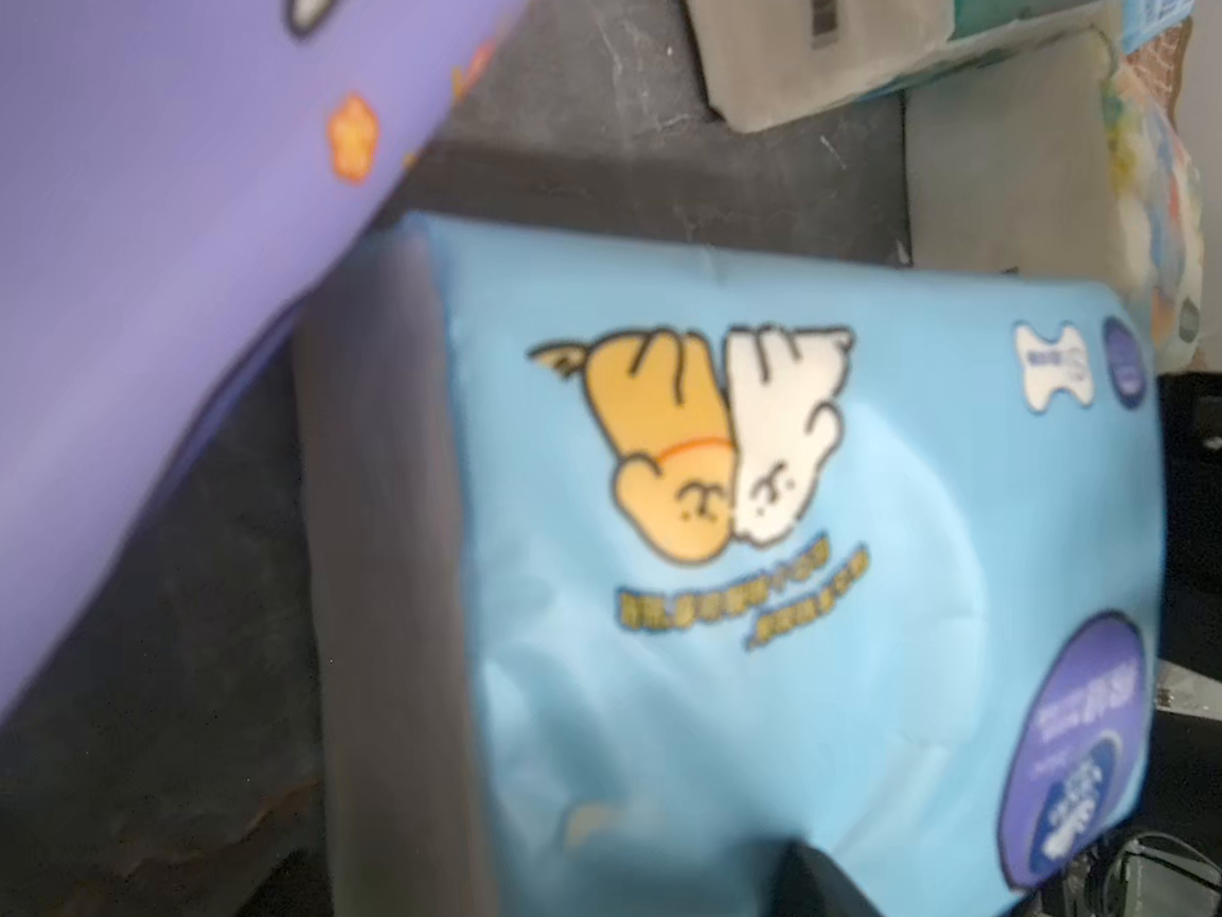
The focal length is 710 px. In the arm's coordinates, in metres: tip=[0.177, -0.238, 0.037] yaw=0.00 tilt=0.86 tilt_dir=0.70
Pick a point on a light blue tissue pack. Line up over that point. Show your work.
Light blue tissue pack: pixel (737, 518)
Going straight down, the gripper lands at: (557, 874)
Offset right in the picture ≈ -0.003 m
Offset up in the picture ≈ 0.045 m
Picture right, in the arm's axes = (cos(yaw), sin(yaw)) = (cos(0.00), sin(0.00)) = (1.000, 0.000)
Picture up, in the arm's axes = (-sin(yaw), cos(yaw)) = (0.000, 1.000)
Move = offset right × picture right + offset up × picture up = -0.003 × (1.000, 0.000) + 0.045 × (0.000, 1.000) = (-0.003, 0.045) m
Goal = tip + move = (0.177, -0.238) + (-0.003, 0.045) = (0.174, -0.193) m
Distance to move = √((-0.003)² + 0.045²) = 0.045 m
Already lined up (within 0.02 m)? 0.045 ≥ 0.02, so no
